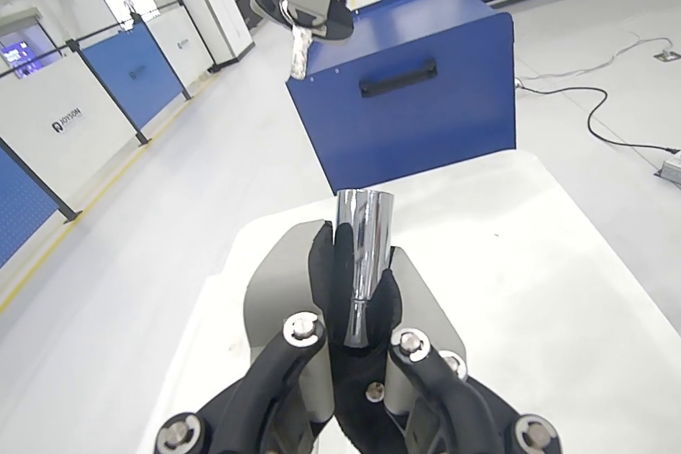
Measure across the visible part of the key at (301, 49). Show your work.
Real span: about 2.7 cm
Endpoints: (300, 79), (302, 27)
Span in pixels = sqrt((302 - 300)^2 + (79 - 27)^2) = 52 px
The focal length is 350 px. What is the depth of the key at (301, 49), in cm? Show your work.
Depth = focal length * real span / span in pixels = 350 * 2.7 / 52 = 18.2 cm
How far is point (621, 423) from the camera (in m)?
0.29
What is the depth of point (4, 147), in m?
2.47
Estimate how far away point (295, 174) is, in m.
2.17
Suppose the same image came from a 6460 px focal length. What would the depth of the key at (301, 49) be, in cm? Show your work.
Depth = focal length * real span / span in pixels = 6460 * 2.7 / 52 = 335.4 cm
